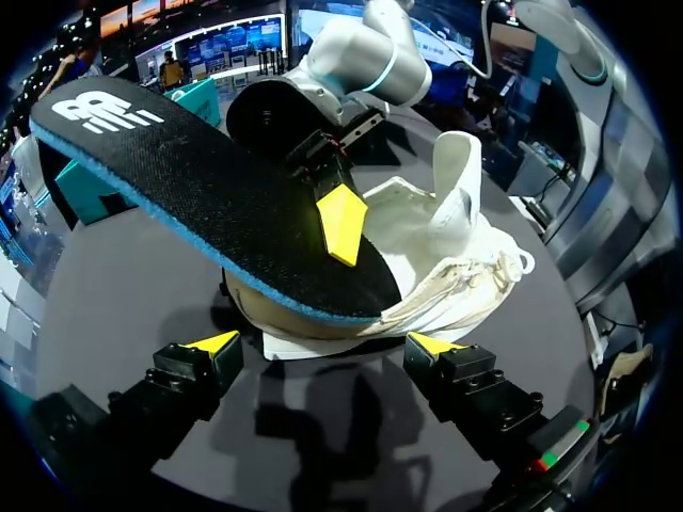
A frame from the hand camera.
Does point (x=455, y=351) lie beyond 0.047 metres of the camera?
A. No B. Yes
B. Yes
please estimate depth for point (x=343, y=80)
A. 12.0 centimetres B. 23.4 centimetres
B. 23.4 centimetres
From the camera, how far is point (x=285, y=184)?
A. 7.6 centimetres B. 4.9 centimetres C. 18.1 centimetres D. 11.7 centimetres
D. 11.7 centimetres
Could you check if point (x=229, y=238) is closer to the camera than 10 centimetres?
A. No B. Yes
B. Yes
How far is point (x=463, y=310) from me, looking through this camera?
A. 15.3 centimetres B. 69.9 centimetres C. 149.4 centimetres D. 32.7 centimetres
A. 15.3 centimetres
